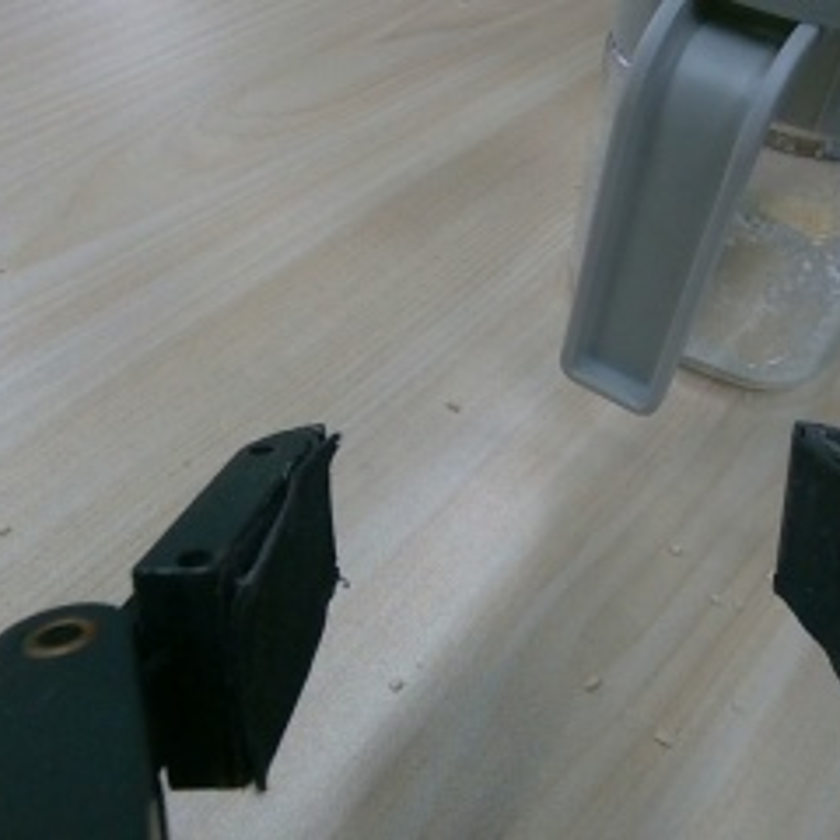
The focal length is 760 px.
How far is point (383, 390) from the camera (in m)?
0.181
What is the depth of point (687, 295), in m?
0.131
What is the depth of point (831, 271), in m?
0.157
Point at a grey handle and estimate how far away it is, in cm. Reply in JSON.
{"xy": [715, 61], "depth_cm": 11.3}
